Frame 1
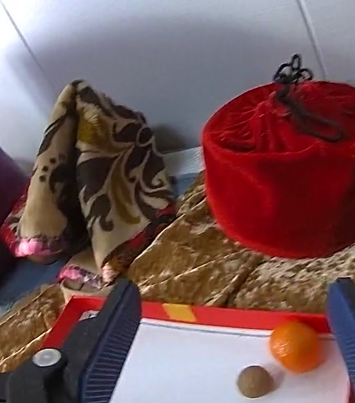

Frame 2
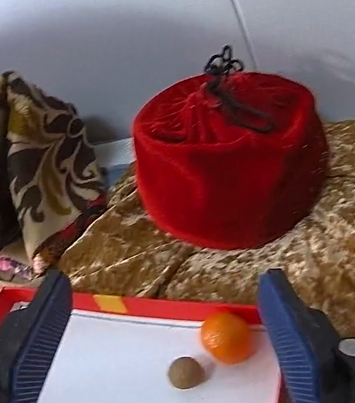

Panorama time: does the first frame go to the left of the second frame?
Yes.

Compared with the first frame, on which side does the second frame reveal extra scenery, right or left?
Right.

